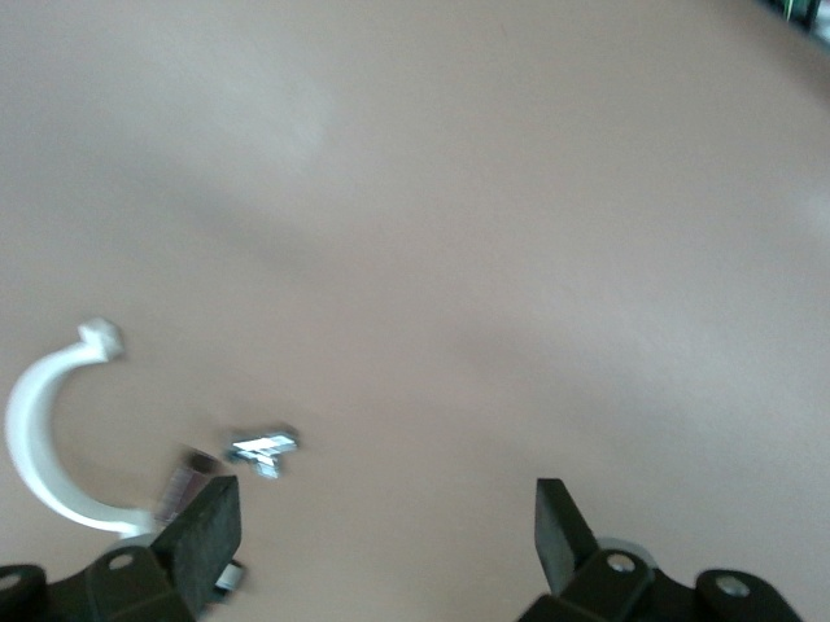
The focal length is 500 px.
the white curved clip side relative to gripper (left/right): left
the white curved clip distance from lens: 44 centimeters
